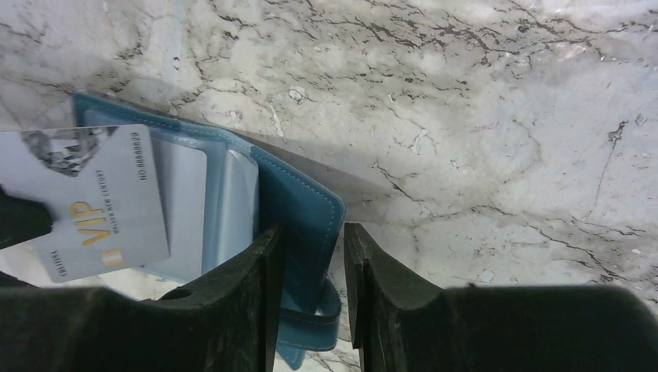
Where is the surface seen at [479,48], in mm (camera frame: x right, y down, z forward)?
(58, -55, 131)

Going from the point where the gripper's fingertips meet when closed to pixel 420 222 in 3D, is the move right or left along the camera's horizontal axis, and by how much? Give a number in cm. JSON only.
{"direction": "right", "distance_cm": 5.1}

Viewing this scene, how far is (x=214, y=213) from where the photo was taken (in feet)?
0.574

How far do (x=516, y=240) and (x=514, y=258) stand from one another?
0.010m

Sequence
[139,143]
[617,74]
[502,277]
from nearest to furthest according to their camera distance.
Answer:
[617,74] < [139,143] < [502,277]

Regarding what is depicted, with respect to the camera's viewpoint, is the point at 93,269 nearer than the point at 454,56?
No

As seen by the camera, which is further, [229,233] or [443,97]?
[229,233]

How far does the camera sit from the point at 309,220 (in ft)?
0.503

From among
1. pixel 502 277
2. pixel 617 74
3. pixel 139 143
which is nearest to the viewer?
pixel 617 74

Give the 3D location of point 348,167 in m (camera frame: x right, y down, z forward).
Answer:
(0.008, -0.010, 0.162)

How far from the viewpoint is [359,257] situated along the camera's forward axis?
104 millimetres

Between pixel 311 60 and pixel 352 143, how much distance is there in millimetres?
41

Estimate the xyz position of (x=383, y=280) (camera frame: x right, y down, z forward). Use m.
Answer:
(0.013, 0.023, 0.084)

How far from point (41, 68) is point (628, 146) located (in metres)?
0.280

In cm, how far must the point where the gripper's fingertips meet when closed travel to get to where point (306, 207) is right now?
1.1

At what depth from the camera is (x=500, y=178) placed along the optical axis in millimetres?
149

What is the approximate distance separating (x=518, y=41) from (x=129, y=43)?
0.172m

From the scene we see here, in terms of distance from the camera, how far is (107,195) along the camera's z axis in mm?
153

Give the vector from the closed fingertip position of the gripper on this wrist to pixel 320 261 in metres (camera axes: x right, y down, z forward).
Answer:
(0.002, 0.016, 0.007)

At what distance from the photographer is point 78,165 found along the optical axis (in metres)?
0.139

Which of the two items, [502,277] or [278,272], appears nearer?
[278,272]

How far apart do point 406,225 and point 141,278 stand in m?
0.182

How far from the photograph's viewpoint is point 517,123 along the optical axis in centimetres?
13.9

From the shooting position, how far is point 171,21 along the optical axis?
0.152 meters

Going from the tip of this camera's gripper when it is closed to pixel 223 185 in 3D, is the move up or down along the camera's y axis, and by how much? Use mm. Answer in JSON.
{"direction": "up", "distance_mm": 20}

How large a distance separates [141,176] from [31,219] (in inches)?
1.74

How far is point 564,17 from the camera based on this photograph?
0.121 metres
